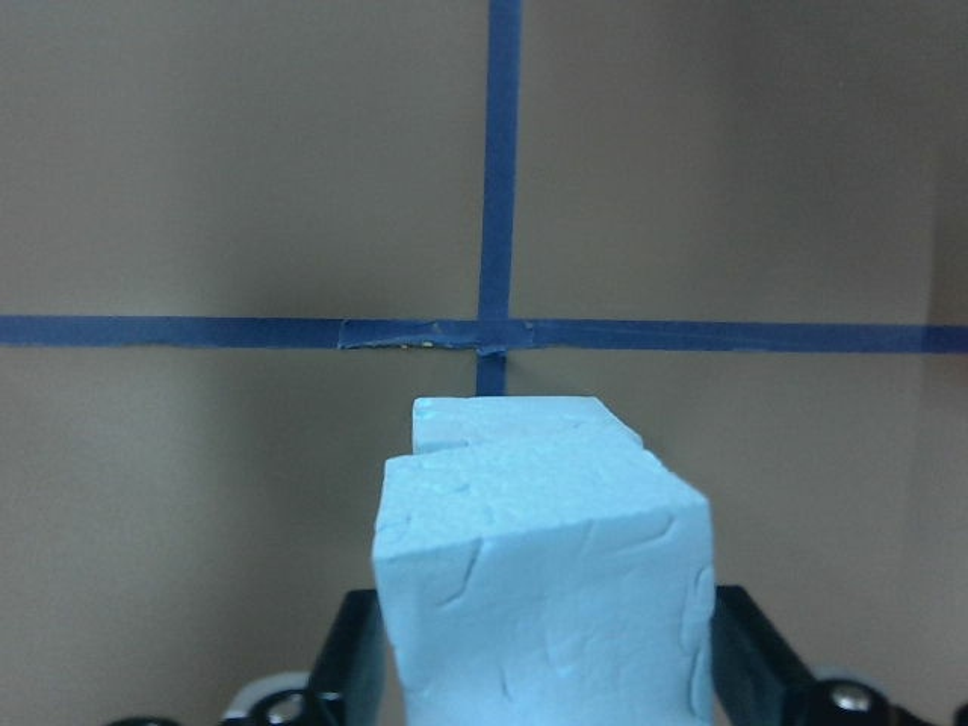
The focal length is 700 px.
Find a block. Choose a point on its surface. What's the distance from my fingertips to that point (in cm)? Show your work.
Where the fingertips would meet: at (542, 617), depth ≈ 16.0 cm
Block: at (542, 563), depth ≈ 13.0 cm
Forward = object depth - fingertip depth = 13.0 - 16.0 = -3.0 cm
Right of the fingertips ≈ -0.2 cm
Down from the fingertips ≈ -2.1 cm
Distance = √(forward² + right² + down²) = √((-3.0)² + (-0.2)² + (-2.1)²) = 3.7 cm
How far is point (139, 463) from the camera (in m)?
0.231
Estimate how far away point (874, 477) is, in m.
0.249
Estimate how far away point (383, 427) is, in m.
0.235
